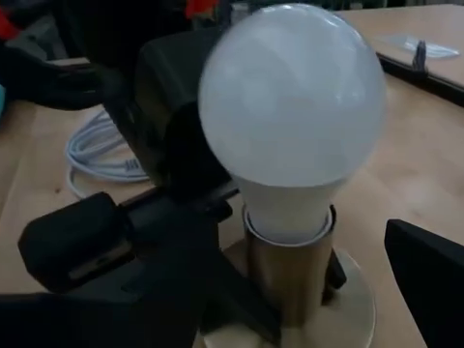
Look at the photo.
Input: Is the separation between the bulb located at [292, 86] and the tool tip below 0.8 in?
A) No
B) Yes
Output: A
